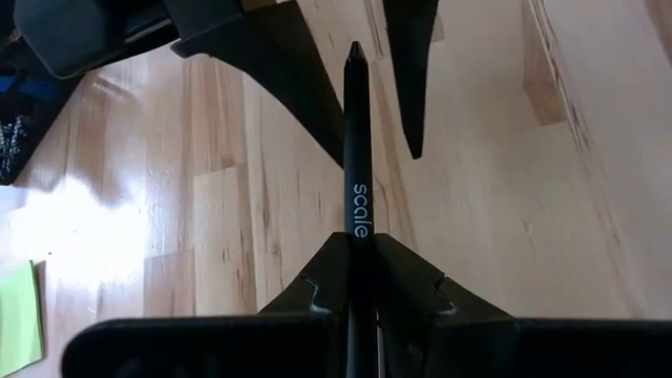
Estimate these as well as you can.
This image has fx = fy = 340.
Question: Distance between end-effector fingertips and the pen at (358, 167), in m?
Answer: About 0.027 m.

